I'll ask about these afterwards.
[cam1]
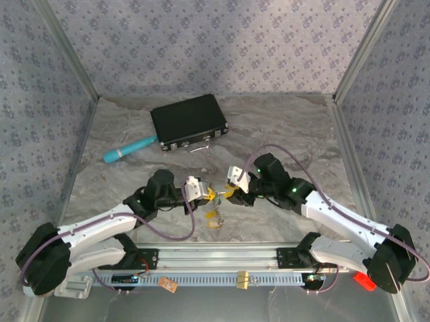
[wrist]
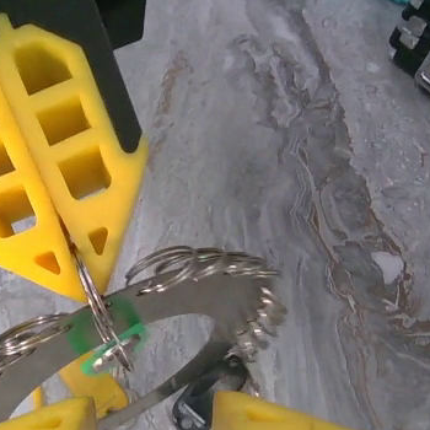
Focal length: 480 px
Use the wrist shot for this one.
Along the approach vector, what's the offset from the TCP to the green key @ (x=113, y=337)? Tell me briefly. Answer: About 0.031 m, forward only.
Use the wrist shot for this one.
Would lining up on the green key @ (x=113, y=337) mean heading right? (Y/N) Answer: N
